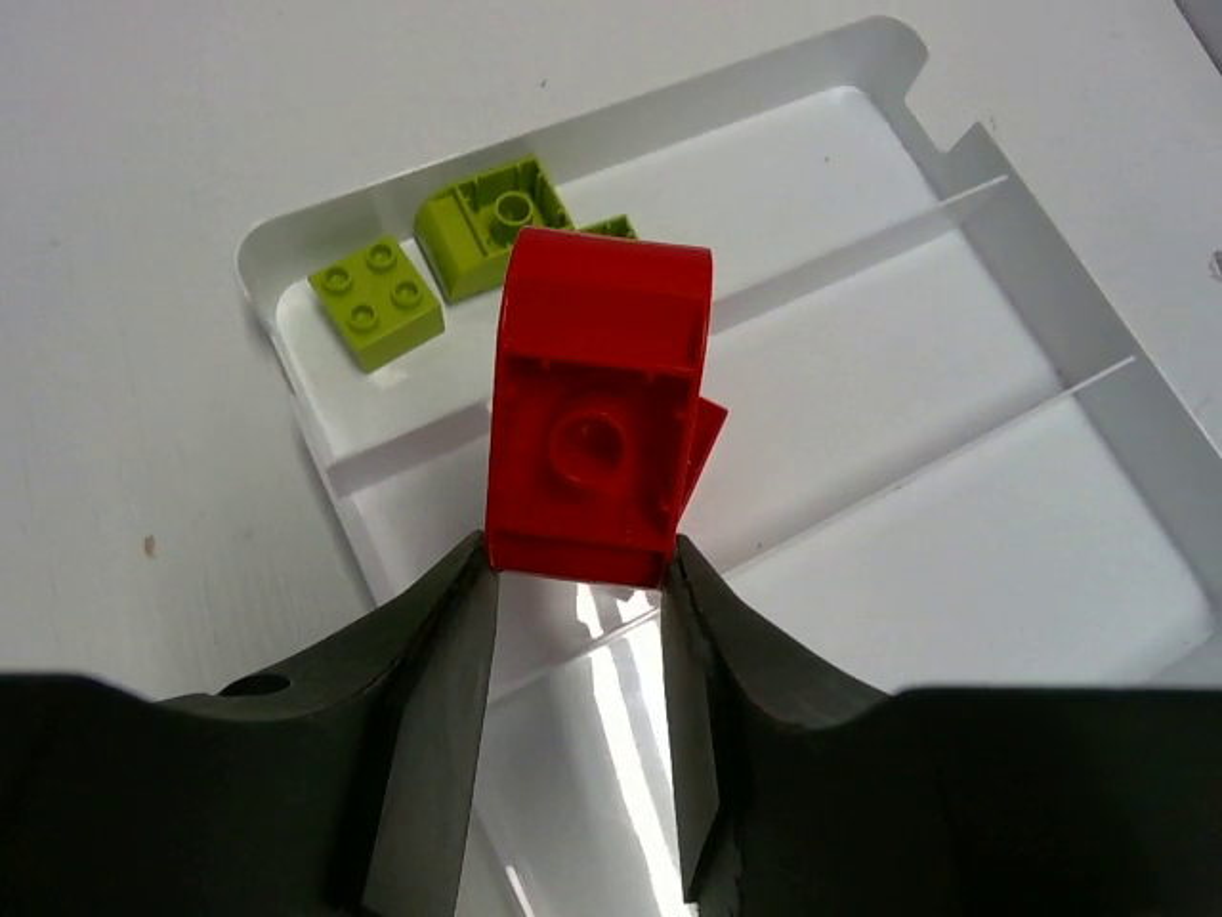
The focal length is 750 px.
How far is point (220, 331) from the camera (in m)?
0.255
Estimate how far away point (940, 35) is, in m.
0.336
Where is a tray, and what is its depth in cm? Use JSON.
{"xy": [961, 486], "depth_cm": 27.1}
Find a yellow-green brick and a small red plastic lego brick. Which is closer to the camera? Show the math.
Yellow-green brick: at (379, 304), depth ≈ 24.2 cm
Small red plastic lego brick: at (604, 428), depth ≈ 12.1 cm
Compare the depths: 12.1 < 24.2
Answer: small red plastic lego brick
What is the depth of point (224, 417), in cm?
24.7
